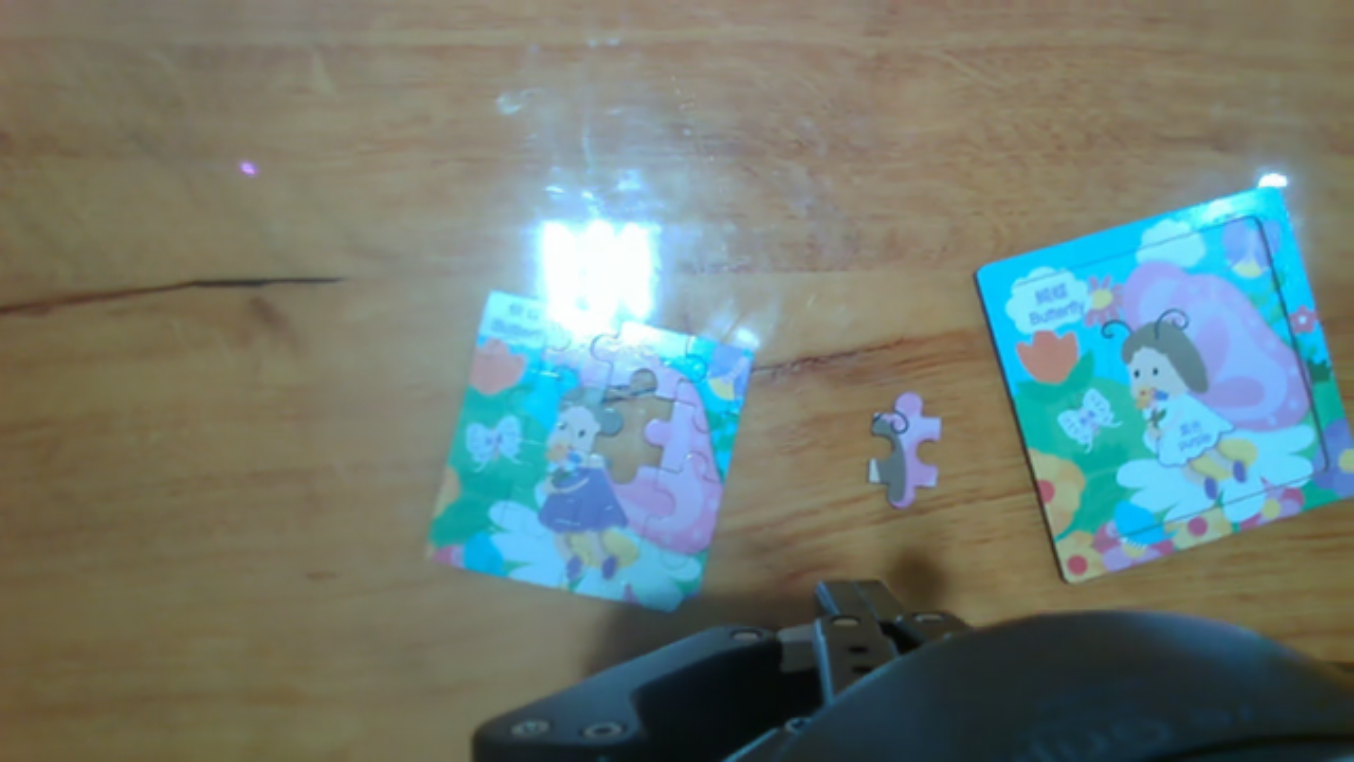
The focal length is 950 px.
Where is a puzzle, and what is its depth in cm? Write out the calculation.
Location: (538, 521)
Endpoints: (460, 425), (722, 485)
Apparent size = √((722 - 460)² + (485 - 425)²) = 269 px
Actual size ≈ 11.8 cm
Depth = focal length · actual size / apparent size = 950 · 11.8 / 269 = 41.7 cm
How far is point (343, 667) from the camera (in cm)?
41.5
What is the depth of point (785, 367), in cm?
43.1
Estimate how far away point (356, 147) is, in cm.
42.2
